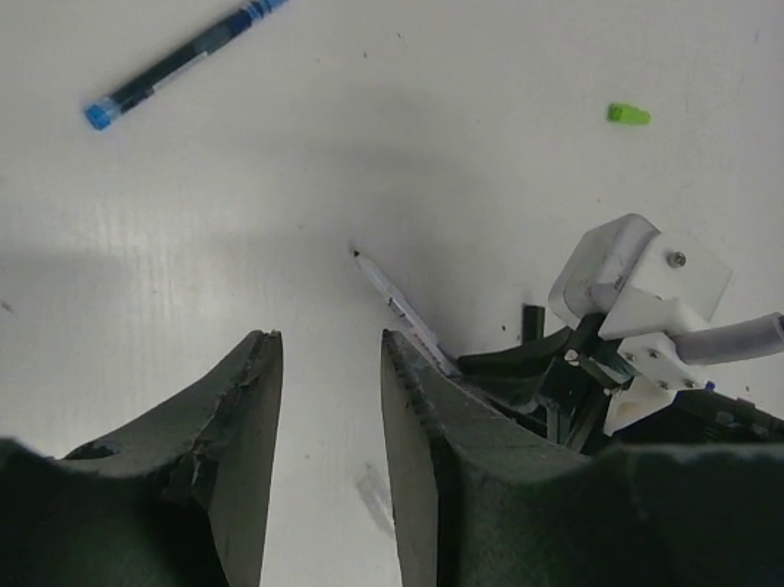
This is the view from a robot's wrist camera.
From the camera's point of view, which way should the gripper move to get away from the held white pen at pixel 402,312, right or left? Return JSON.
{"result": "left"}

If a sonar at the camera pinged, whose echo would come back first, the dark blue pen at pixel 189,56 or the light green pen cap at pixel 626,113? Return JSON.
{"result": "the dark blue pen"}

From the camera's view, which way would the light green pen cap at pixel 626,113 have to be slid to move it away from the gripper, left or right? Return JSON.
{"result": "right"}

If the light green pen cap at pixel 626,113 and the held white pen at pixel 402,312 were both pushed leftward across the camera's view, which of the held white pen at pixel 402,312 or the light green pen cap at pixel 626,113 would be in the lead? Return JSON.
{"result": "the held white pen"}

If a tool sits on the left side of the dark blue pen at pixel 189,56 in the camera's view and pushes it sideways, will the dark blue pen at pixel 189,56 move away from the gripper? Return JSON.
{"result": "no"}

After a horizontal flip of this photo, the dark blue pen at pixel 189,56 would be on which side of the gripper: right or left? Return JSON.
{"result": "right"}

